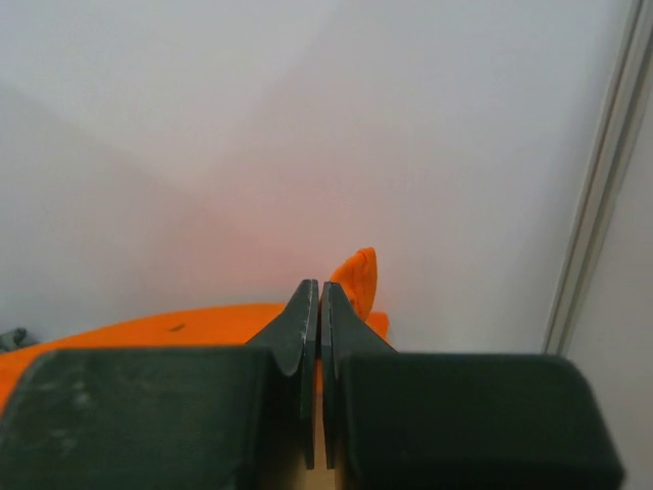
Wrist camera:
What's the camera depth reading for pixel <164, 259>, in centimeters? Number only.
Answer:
64.7
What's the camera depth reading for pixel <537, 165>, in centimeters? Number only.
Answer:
52.0
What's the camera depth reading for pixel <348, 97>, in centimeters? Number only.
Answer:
49.3
